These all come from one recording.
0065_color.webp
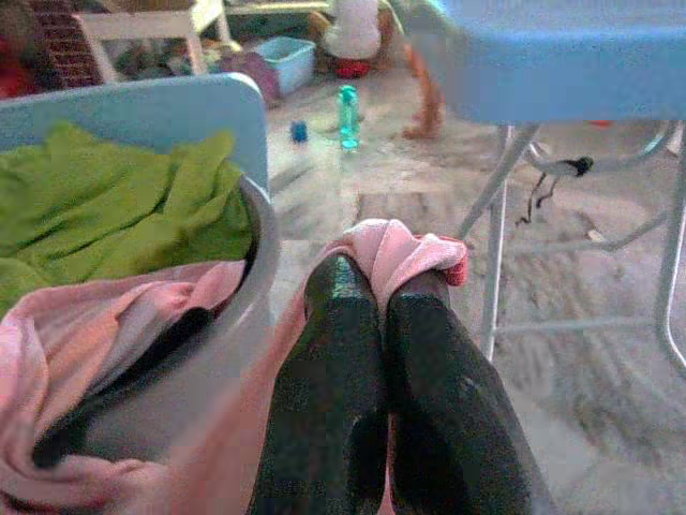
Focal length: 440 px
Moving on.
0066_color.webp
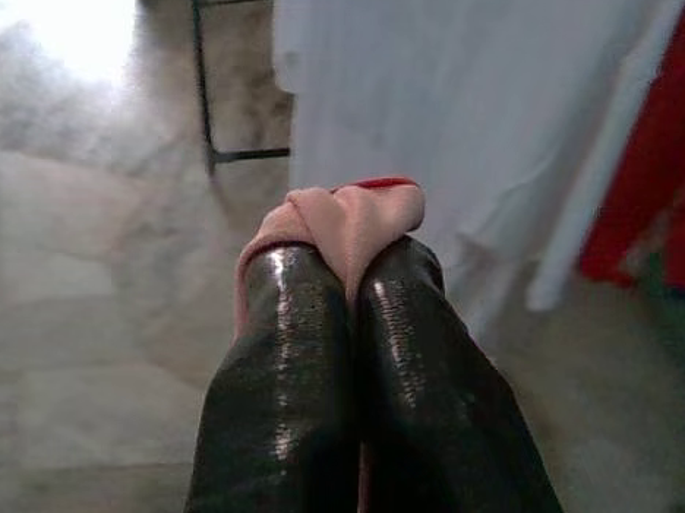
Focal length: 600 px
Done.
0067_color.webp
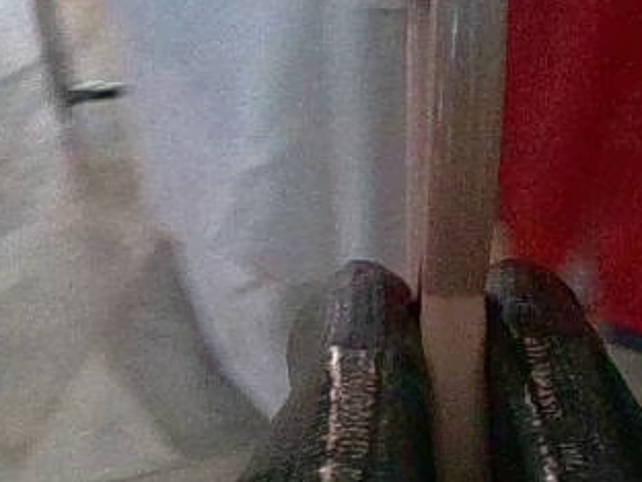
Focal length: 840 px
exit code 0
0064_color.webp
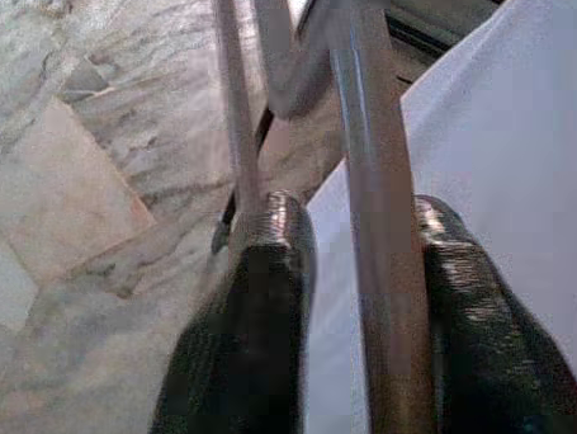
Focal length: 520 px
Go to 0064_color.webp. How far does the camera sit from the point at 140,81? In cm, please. The camera is 94.5 cm from the point at 140,81.
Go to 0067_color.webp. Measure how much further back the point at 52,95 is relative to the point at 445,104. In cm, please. by 98.2 cm
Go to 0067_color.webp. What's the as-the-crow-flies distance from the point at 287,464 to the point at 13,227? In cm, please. About 93.3 cm.
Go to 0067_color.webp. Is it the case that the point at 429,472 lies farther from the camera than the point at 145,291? No.
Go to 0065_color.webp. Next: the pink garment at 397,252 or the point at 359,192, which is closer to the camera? It looks like the pink garment at 397,252 is nearer.
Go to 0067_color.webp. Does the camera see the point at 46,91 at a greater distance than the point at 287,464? Yes.
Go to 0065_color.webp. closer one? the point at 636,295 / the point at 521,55 The point at 521,55, I think.
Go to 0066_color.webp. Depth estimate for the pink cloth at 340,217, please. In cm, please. 8.3 cm or so.
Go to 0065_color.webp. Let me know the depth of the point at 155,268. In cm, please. About 32.5 cm from the camera.
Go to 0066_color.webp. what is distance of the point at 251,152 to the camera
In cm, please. 100.2 cm or so.
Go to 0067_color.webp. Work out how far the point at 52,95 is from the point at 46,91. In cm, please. About 1.2 cm apart.
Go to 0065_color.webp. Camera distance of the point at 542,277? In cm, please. It's about 104.2 cm away.
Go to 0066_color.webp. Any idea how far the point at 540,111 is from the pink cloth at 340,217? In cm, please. It comes to 41.8 cm.
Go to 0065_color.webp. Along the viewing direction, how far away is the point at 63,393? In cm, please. 21.8 cm or so.
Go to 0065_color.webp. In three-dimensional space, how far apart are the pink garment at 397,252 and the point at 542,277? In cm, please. Close to 106.3 cm.
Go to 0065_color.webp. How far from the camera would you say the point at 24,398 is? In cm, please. Depth: 21.1 cm.
